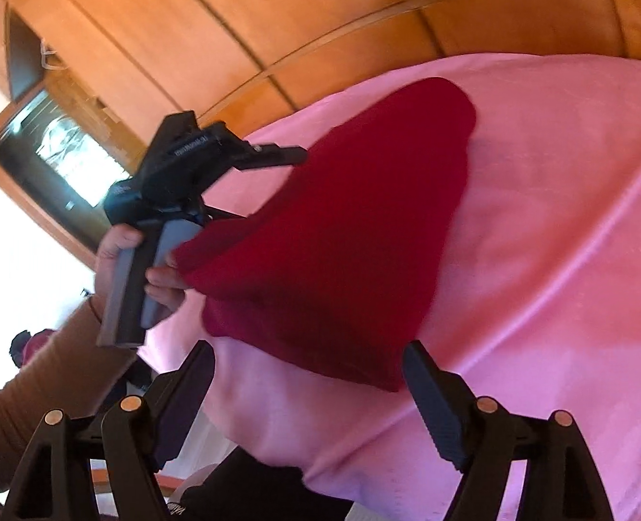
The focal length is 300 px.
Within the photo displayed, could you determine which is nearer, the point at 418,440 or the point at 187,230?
the point at 418,440

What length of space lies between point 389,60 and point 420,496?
2.136 ft

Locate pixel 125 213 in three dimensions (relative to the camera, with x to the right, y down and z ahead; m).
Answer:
(-0.161, -0.040, 0.206)

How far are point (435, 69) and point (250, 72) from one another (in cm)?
45.7

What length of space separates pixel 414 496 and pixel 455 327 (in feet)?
0.35

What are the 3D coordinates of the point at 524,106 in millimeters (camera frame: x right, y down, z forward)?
(236, -177, 247)

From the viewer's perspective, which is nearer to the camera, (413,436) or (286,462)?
(413,436)

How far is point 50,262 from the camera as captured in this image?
1.78 m

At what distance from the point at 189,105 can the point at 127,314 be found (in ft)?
2.79

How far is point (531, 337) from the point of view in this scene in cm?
13.8

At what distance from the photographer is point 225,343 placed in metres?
0.28

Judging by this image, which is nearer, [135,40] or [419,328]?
[419,328]

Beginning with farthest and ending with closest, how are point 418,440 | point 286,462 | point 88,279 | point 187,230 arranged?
point 88,279 → point 187,230 → point 286,462 → point 418,440

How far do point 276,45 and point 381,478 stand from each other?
751 millimetres

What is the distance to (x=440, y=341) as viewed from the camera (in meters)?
0.17

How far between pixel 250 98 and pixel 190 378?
0.80 m

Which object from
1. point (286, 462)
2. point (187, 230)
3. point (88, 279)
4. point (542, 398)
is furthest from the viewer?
point (88, 279)

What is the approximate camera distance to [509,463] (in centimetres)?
4.6

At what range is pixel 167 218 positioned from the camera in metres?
0.22

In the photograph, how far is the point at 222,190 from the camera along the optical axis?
0.59m

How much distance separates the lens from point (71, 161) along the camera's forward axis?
2.80 metres

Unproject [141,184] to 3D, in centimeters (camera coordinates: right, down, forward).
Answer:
(-13.5, -5.9, 19.2)

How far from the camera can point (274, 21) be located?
487mm
